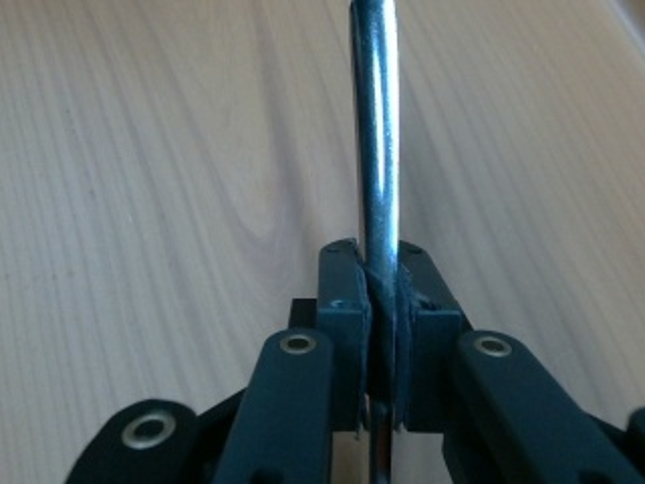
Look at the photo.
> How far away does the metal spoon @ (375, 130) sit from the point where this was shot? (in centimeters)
7.3 centimeters
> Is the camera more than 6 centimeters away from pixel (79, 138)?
yep
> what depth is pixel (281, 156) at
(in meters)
0.128 meters
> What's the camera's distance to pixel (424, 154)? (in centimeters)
12.9 centimeters
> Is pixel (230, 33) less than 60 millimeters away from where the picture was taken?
nope
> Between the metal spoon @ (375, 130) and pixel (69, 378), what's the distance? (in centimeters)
9.6 centimeters
